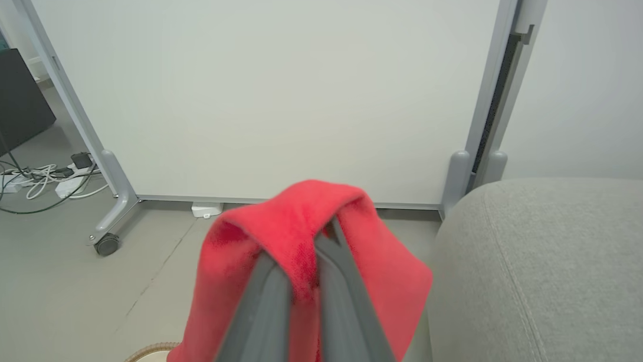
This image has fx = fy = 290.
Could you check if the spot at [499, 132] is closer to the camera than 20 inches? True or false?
false

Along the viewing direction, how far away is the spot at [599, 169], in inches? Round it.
roughly 25 inches

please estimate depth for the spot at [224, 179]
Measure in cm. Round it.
roughly 79 centimetres

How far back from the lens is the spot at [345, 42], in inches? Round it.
roughly 22 inches

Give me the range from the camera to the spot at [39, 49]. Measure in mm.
roughly 623 millimetres

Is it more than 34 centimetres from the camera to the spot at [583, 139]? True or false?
true

